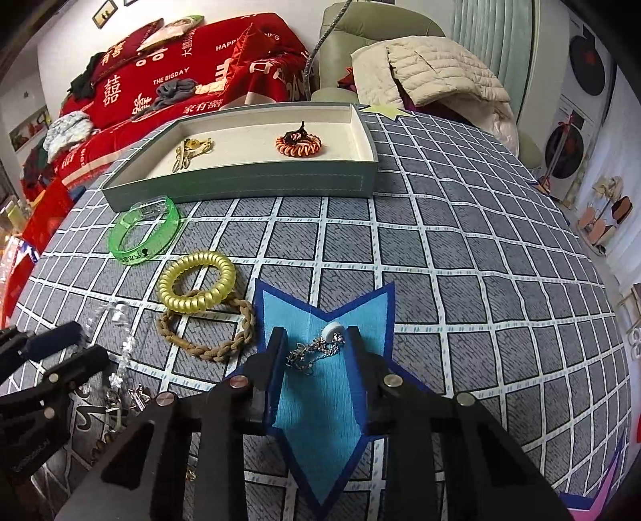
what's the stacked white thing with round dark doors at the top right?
a stacked washer and dryer
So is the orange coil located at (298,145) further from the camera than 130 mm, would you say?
yes
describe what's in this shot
Black gripper jaws reach over a table with a grey and white checked cloth, holding a blue star-shaped piece, bracelets, coiled hair ties and a shallow tray, with a red-covered sofa and a green armchair behind.
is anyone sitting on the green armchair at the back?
No, there's nobody in the armchair.
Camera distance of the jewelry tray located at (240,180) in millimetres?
193 mm
